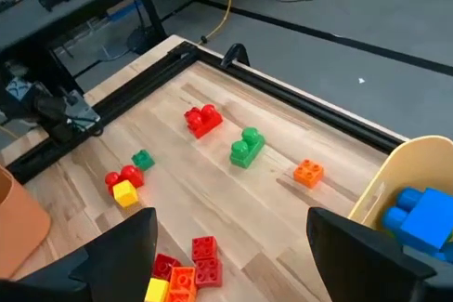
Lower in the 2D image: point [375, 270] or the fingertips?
point [375, 270]
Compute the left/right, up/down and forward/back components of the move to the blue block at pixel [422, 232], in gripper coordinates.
right: 8.2 inches, then down: 4.4 inches, then forward: 6.5 inches
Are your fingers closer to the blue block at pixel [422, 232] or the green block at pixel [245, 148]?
blue block
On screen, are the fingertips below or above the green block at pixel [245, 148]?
below
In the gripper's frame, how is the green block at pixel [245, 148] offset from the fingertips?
right: 2.0 inches, then down: 3.4 inches, then forward: 14.8 inches
